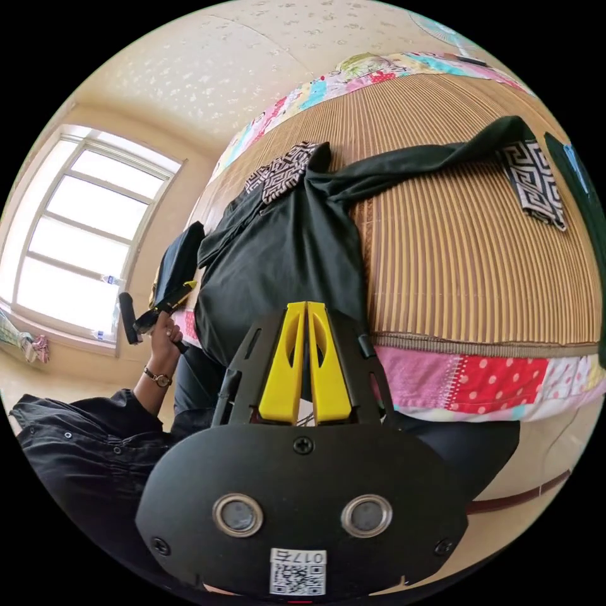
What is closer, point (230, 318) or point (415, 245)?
point (415, 245)

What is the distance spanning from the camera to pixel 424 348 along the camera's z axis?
0.138 metres

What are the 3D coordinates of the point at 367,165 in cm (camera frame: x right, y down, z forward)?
(9.3, -20.6, 19.2)

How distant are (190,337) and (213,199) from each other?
0.658 meters

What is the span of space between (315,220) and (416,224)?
0.470ft

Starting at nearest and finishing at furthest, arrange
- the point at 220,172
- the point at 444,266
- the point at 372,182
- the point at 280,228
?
the point at 444,266 → the point at 372,182 → the point at 280,228 → the point at 220,172

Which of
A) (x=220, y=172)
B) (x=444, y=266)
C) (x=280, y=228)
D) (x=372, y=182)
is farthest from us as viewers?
(x=220, y=172)

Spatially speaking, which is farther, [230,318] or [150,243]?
[150,243]

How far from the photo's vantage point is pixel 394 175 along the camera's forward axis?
0.176 metres

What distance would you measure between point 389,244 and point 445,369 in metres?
0.143

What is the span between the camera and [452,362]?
12.0 cm

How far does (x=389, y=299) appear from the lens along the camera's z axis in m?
0.169

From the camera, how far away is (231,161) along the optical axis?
73.2 centimetres

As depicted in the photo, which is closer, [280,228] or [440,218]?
[440,218]

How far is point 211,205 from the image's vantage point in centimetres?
67.8

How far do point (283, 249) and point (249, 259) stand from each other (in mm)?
88

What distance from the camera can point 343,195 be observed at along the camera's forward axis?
0.221 metres

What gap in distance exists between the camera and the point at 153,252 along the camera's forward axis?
3.696 ft

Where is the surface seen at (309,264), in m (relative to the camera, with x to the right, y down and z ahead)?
(0.010, -0.064, 0.240)

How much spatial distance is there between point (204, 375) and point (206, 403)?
8.0 cm

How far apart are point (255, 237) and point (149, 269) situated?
142.4 cm

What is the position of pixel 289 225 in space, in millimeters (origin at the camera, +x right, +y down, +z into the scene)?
(-22, -146, 283)

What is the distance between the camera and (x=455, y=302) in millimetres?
126
